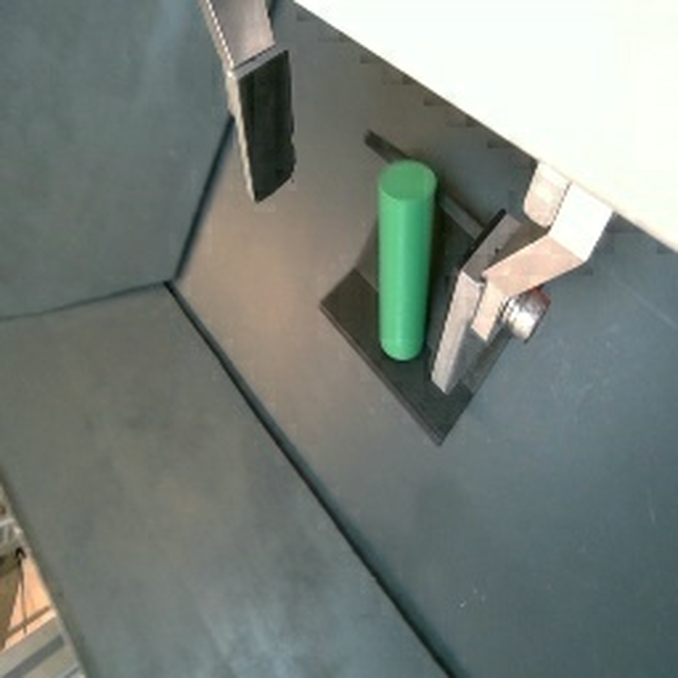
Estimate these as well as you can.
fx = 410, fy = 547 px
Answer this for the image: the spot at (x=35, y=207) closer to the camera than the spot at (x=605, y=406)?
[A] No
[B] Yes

A

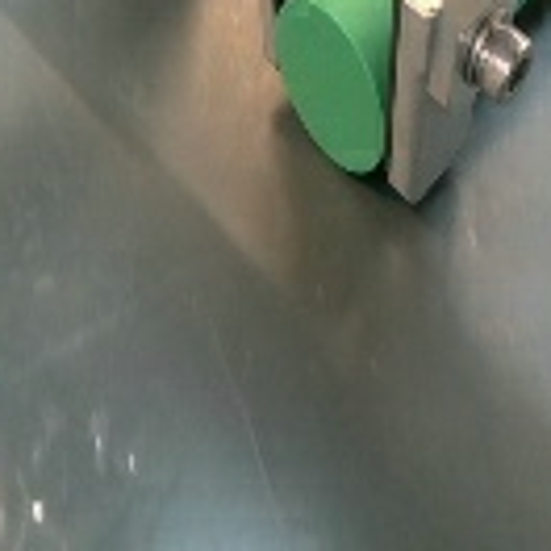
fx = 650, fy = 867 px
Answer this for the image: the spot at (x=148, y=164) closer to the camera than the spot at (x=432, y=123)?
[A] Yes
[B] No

B

